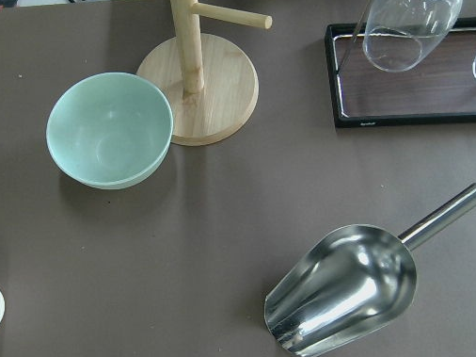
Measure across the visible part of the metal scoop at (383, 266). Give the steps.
Real span ≈ 8.6 cm
Endpoints: (346, 226), (412, 297)
Span in the image = √((412 − 346)² + (297 − 226)²) = 97 px
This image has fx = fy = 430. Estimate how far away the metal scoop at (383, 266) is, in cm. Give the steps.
Distance = focal length × real span ÷ span in the image = 430 × 8.6 ÷ 97 = 38.1 cm
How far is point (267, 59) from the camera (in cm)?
53.3
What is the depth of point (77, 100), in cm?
48.1
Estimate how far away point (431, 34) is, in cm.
41.1
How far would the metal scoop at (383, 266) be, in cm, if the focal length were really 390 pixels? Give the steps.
Distance = focal length × real span ÷ span in the image = 390 × 8.6 ÷ 97 = 34.6 cm
